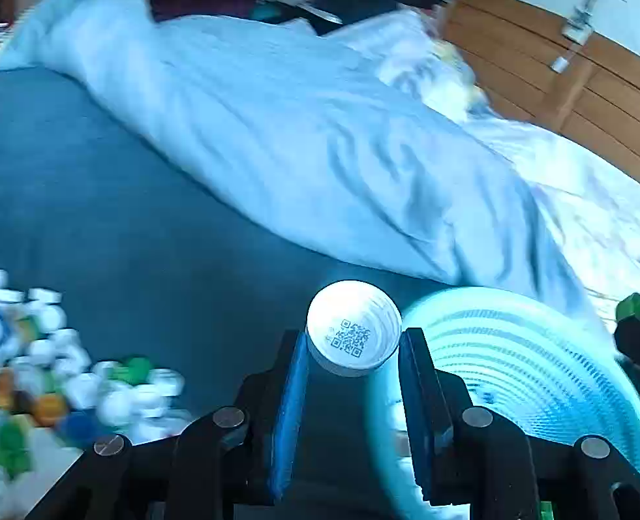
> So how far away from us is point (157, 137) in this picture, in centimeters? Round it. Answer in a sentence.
From the lens, point (157, 137) is about 64 centimeters away.
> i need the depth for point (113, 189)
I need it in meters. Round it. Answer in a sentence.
The estimated depth of point (113, 189) from the camera is 0.59 meters.
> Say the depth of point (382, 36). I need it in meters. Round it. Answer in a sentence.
Measured from the camera, point (382, 36) is 1.27 meters away.
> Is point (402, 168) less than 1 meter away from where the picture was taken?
Yes
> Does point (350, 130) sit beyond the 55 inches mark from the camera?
No
